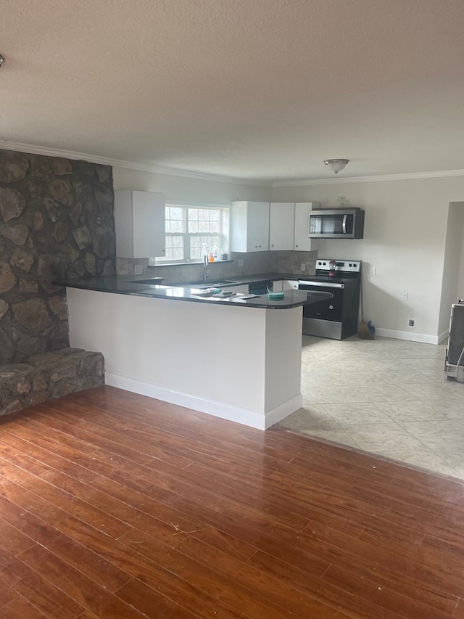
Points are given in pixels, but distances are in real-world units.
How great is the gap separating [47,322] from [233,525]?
302 centimetres

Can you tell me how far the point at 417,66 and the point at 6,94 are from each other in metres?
2.17

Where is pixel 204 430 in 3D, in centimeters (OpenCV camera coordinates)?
(-21, 92, 342)

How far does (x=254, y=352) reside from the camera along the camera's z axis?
3.44 m

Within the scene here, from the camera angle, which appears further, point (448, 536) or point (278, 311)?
point (278, 311)

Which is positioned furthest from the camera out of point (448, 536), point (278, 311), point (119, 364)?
point (119, 364)

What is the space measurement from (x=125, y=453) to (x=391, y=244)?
15.8ft

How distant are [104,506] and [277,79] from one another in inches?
94.6

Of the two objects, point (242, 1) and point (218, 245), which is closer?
point (242, 1)

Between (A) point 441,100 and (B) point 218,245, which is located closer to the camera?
(A) point 441,100

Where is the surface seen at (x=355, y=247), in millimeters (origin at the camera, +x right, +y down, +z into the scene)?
(1830, -912, 6672)

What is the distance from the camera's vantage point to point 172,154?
4488mm

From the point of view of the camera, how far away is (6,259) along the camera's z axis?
13.3 ft

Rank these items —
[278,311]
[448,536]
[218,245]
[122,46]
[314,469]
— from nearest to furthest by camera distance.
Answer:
[122,46] < [448,536] < [314,469] < [278,311] < [218,245]

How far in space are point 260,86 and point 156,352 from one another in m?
2.46

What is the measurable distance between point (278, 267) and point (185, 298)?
4.20 meters

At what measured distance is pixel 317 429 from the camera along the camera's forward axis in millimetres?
3449

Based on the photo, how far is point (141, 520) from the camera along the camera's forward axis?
7.68 ft

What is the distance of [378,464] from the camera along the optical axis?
2938mm

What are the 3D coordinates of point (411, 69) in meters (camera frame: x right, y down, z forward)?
(0.83, -1.11, 2.08)

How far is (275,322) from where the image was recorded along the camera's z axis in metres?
3.45

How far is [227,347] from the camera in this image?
3.59 metres

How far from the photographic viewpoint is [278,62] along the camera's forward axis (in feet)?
6.55
